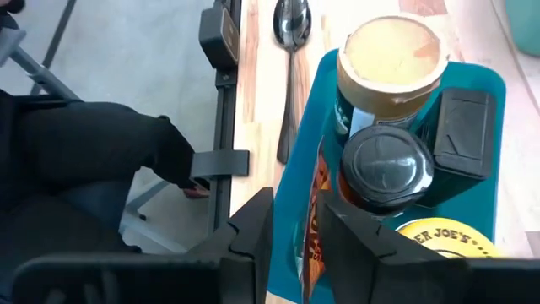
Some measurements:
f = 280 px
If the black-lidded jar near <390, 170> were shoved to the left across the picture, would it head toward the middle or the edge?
the middle
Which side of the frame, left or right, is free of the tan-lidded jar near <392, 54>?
left
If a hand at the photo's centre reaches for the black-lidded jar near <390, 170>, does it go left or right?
right
